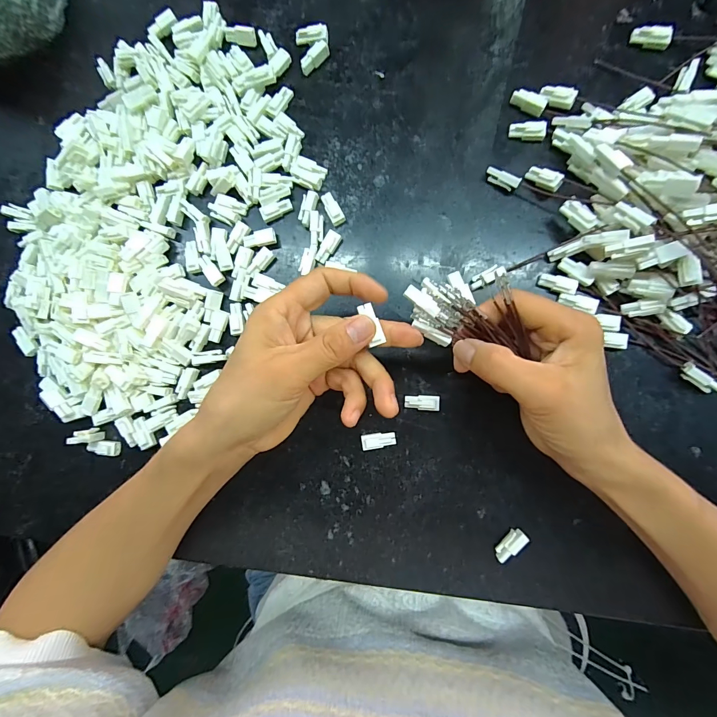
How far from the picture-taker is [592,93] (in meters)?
0.264

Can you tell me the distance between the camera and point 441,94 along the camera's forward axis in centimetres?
27.8

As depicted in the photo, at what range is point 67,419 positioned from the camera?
283mm

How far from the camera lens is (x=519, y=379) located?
0.621 feet

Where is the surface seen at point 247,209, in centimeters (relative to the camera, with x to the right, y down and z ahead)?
(-8.8, -11.8, 28.5)

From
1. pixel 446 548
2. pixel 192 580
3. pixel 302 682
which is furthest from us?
pixel 192 580

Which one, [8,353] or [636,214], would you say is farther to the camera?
[8,353]

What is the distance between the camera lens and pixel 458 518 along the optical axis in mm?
262

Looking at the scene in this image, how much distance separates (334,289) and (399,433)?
0.390 ft

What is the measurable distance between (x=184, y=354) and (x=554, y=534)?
11.95 inches

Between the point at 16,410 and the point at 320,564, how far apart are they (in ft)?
0.927

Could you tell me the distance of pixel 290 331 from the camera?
20.5 centimetres

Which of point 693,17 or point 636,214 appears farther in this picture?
point 693,17

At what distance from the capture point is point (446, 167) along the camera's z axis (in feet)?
0.902

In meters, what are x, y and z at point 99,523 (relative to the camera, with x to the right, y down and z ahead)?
(-0.166, 0.106, 0.230)

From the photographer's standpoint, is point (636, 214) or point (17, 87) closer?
point (636, 214)

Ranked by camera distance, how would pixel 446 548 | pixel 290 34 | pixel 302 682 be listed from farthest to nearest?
1. pixel 290 34
2. pixel 446 548
3. pixel 302 682

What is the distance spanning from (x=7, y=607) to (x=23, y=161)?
352mm

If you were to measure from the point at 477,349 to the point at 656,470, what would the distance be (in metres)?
0.117

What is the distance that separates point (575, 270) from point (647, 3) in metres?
0.211

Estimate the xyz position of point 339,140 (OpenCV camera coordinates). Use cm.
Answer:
(-1.5, -17.3, 28.3)

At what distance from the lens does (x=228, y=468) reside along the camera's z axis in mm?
218

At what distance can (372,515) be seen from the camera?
0.267 metres
